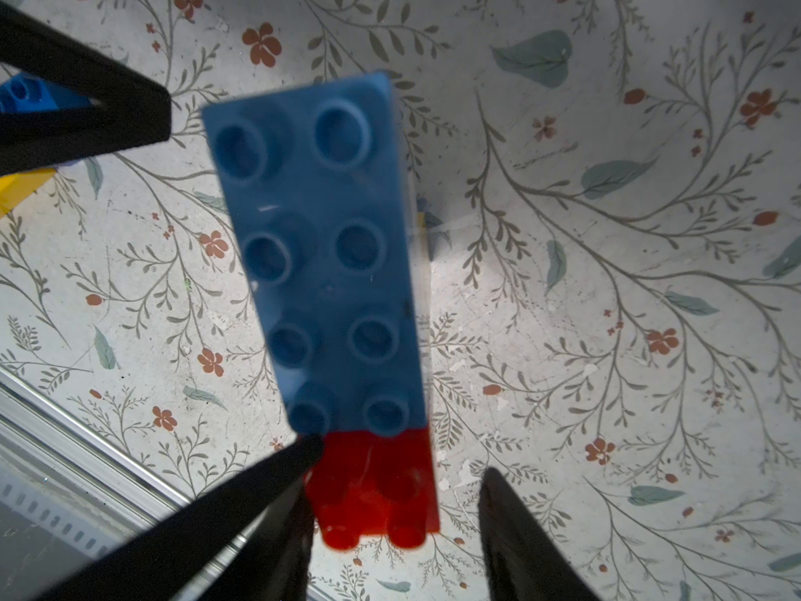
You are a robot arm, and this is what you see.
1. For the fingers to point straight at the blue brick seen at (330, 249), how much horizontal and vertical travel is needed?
left: 0.013 metres and up: 0.068 metres
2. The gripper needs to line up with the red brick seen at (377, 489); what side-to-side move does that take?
left: 0.006 metres
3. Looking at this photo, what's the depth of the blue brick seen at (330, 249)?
approx. 0.059 metres
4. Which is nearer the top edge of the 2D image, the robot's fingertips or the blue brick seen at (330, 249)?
the blue brick seen at (330, 249)
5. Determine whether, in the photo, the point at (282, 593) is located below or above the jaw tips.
below
